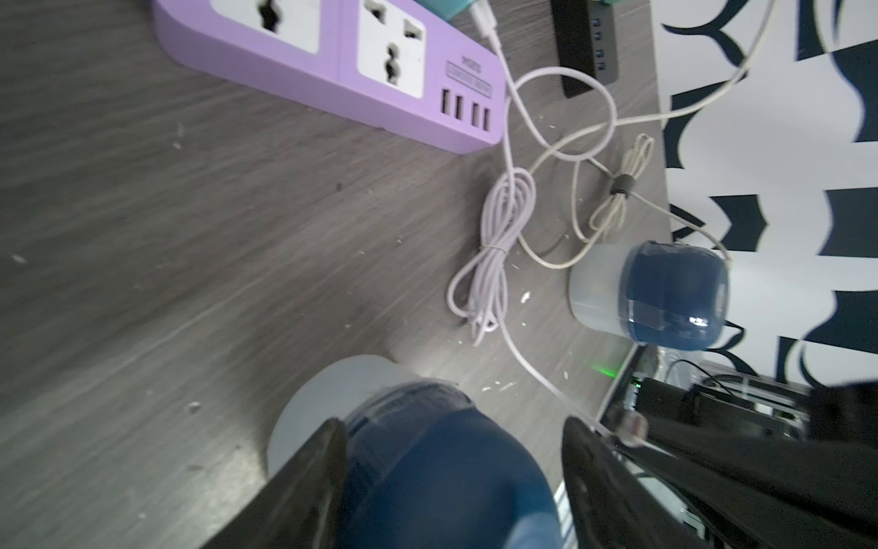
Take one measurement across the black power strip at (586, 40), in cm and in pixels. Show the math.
Real span: about 5.3 cm
Edge pixels: (557, 44), (615, 38)
Apparent span = sqrt((615 - 557)^2 + (44 - 38)^2) = 58 px
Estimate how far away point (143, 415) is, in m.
0.116
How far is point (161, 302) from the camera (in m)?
0.117
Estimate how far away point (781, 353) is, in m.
0.566
